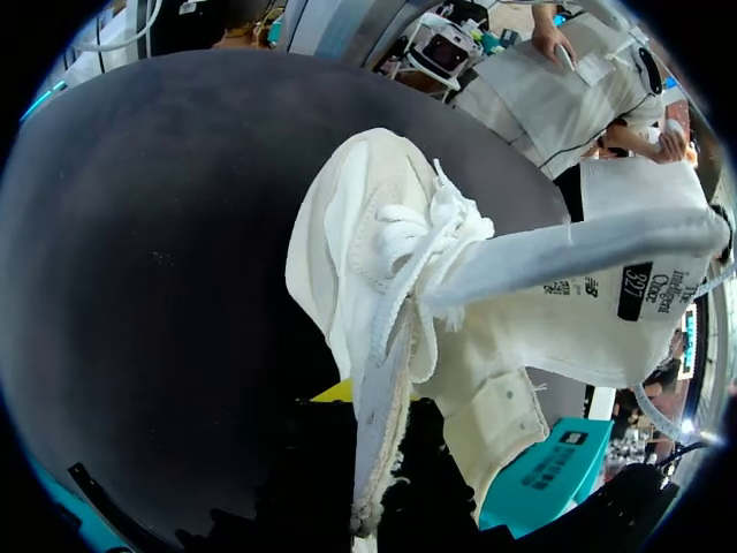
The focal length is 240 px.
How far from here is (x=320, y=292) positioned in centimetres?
11.0

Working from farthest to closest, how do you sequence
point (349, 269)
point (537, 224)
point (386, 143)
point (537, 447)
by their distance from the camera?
point (537, 224) > point (537, 447) > point (386, 143) > point (349, 269)

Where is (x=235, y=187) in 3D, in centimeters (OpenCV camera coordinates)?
(-11.6, -8.4, 18.2)

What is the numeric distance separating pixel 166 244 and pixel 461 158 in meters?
0.395

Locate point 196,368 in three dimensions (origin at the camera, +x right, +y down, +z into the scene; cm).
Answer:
(-12.9, 6.5, 14.4)

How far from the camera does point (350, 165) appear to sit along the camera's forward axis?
10.2cm

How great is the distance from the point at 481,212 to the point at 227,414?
0.381 m

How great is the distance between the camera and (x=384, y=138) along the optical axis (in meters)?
0.112

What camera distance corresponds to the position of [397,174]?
0.101 meters

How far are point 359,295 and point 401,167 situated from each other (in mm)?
65

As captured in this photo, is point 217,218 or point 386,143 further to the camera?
point 217,218

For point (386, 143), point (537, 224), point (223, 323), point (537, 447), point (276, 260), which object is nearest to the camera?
point (386, 143)

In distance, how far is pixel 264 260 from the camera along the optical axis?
18.3 centimetres

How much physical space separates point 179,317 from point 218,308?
3.5cm

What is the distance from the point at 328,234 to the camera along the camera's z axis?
3.92 inches

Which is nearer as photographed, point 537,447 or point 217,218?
point 217,218

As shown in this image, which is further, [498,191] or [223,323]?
[498,191]

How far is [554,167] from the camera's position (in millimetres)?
579

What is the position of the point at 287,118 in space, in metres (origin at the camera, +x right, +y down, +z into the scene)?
(-0.088, -0.182, 0.215)

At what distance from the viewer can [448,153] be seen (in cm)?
31.4

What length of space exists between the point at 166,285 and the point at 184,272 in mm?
20

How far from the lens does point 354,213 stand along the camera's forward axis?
0.091m

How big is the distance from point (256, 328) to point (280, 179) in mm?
134
